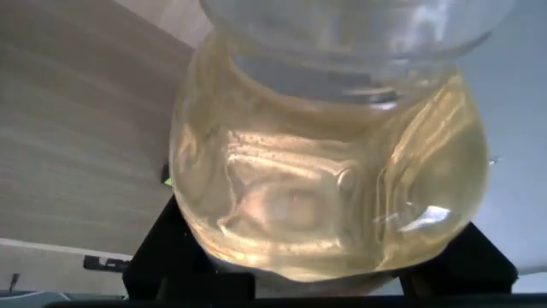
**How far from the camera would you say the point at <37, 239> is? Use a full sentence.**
Along the camera's viewing axis, the point at <37, 239> is 32.6cm out.

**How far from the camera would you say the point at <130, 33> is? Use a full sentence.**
Along the camera's viewing axis, the point at <130, 33> is 54.3cm out.

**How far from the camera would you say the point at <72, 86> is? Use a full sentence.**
Along the camera's viewing axis, the point at <72, 86> is 42.6cm out.

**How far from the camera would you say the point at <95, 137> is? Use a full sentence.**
Along the camera's viewing axis, the point at <95, 137> is 41.8cm out.

